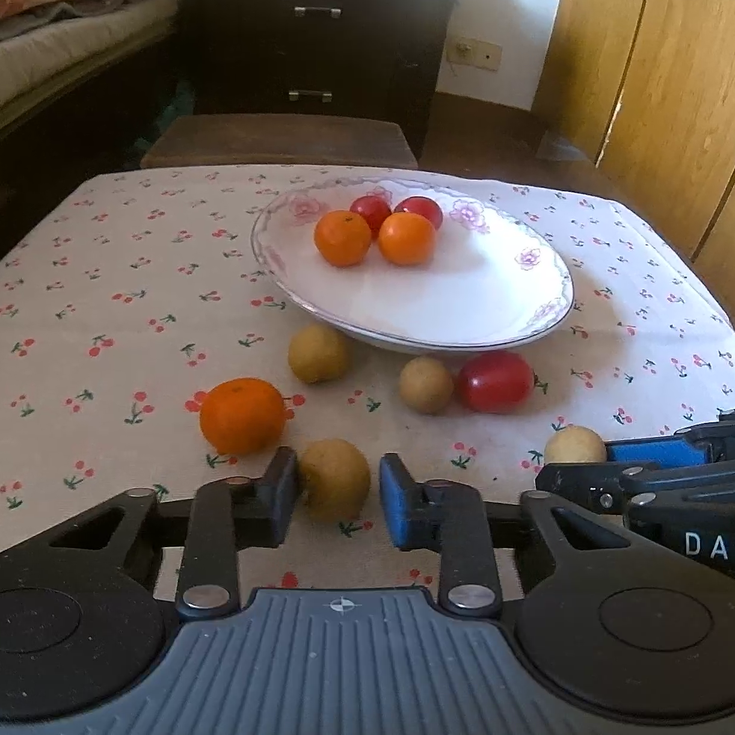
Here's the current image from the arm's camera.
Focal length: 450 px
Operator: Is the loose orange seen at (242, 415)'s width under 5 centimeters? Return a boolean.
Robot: true
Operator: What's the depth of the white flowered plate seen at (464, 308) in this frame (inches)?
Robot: 9.8 inches
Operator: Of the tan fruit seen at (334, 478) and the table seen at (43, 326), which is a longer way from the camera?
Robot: the table
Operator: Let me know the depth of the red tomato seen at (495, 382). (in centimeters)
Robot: 19.1 centimeters
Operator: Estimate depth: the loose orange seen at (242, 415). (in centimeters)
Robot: 16.0 centimeters
